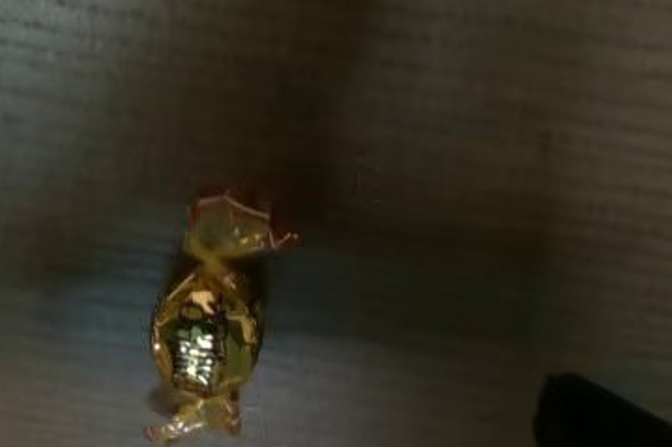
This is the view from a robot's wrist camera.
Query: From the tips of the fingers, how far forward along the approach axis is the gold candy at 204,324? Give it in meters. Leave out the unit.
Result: 0.011
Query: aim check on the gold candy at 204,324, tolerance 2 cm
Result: Yes.
